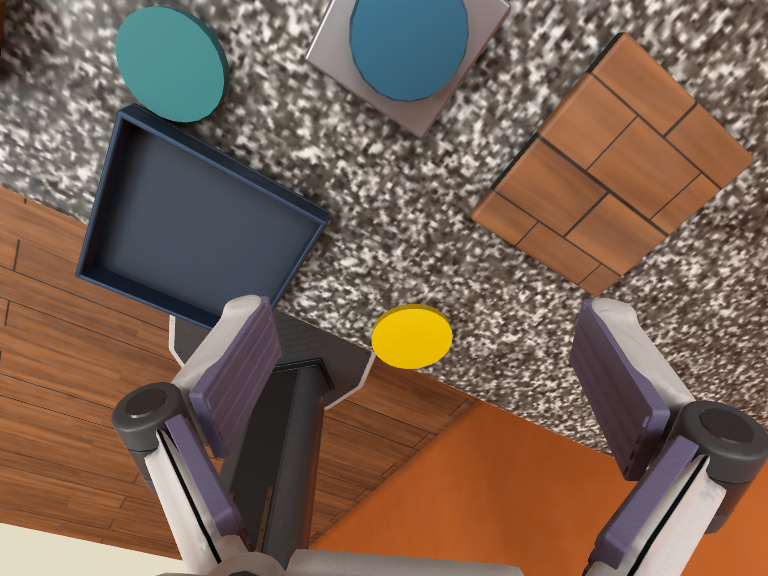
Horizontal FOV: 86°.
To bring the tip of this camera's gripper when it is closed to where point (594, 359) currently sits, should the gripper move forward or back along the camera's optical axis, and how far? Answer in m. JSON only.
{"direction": "back", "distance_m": 0.022}

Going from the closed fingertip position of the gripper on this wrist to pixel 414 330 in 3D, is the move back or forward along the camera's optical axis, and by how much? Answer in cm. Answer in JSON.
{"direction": "forward", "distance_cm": 28.5}

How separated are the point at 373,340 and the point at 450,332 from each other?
0.080 m

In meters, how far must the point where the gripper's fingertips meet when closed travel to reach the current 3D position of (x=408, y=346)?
0.302

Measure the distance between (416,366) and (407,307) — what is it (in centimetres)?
8.1

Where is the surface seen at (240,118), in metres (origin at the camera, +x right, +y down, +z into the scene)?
(-0.106, -0.125, 0.306)

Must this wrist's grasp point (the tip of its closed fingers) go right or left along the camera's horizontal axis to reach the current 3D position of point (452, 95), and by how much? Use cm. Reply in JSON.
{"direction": "right", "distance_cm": 3.8}

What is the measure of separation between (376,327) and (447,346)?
8.0 centimetres

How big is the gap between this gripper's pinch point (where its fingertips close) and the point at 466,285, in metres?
0.273

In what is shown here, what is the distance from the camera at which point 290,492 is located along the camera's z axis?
858 millimetres

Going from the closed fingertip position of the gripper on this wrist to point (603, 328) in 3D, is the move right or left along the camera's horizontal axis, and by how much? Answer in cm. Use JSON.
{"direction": "right", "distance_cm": 4.7}

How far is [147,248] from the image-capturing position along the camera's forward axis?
362mm

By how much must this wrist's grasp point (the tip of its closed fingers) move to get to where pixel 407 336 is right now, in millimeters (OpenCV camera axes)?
(12, 37, 290)

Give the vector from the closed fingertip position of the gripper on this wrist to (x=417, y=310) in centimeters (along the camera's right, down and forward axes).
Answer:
(2.1, 0.9, 27.0)

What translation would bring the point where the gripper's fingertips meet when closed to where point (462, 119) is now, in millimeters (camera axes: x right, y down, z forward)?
(47, -139, 175)

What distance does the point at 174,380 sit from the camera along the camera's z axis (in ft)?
0.337

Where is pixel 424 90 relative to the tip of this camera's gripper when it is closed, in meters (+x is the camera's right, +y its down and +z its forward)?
(0.014, -0.137, 0.124)

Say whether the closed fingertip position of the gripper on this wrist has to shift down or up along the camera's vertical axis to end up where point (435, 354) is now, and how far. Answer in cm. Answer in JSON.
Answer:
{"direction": "down", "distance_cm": 5.8}

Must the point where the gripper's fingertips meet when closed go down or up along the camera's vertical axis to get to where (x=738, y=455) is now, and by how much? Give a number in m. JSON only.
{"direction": "down", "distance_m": 0.018}

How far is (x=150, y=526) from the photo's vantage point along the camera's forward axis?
2197 millimetres
